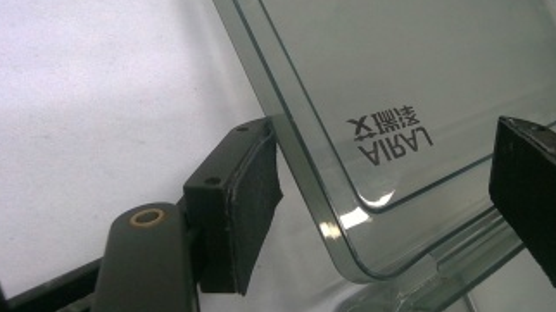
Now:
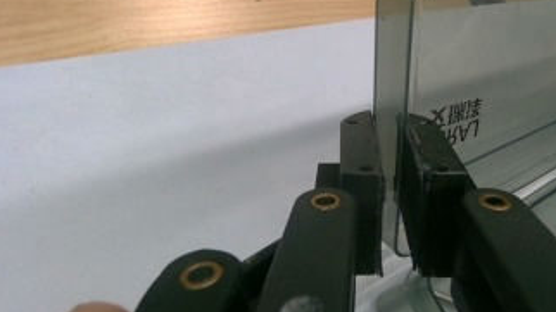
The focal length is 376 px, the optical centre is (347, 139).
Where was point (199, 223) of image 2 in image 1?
[102, 189]
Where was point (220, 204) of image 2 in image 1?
[138, 162]
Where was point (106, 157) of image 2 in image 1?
out of view
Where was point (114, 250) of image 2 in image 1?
out of view
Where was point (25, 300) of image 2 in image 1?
out of view
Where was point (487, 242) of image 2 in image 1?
on the gripper
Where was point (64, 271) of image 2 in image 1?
out of view
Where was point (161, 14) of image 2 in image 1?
out of view
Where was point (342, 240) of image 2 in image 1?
on the gripper
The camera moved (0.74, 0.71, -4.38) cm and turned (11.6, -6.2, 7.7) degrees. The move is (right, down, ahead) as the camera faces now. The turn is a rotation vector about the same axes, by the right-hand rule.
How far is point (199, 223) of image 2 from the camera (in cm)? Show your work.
In image 1: (102, 189)
Lens distortion: small
Without the rotation = (102, 189) rotated by (-11.6, 6.2, -7.7) degrees = (158, 294)
Parallax in y = 294 − 223 = 71 px
Pixels from centre = 294 − 139 = 155 px
Depth = (focal length × move down − pixels from centre × move ahead) / parallax = (376 × 0.71 − 155 × (-4.38)) / 71 = (266.96 − (-678.9)) / 71 = 945.86 / 71 = 13.3 cm
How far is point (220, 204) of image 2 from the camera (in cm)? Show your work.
In image 1: (138, 162)
Lens distortion: small
Without the rotation = (138, 162) rotated by (-11.6, 6.2, -7.7) degrees = (191, 262)
Parallax in y = 262 − 204 = 58 px
Pixels from centre = 262 − 139 = 123 px
Depth = (focal length × move down − pixels from centre × move ahead) / parallax = (376 × 0.71 − 123 × (-4.38)) / 58 = (266.96 − (-538.74)) / 58 = 805.7 / 58 = 13.9 cm
